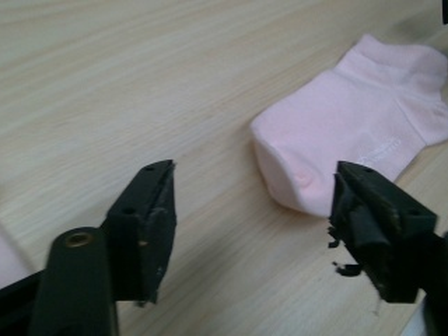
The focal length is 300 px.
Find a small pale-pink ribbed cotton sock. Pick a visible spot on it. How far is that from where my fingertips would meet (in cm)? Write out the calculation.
Where the fingertips would meet: pixel (255, 185), depth ≈ 11.2 cm
Small pale-pink ribbed cotton sock: pixel (368, 114), depth ≈ 20.5 cm
Ahead = object depth - fingertip depth = 20.5 - 11.2 = 9.3 cm
Right of the fingertips ≈ 8.6 cm
Down from the fingertips ≈ -4.3 cm
Distance = √(ahead² + right² + down²) = √(9.3² + 8.6² + (-4.3)²) = 13.4 cm
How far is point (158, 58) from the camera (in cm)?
18.1
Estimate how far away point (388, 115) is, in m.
0.210
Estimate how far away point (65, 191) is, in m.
0.134
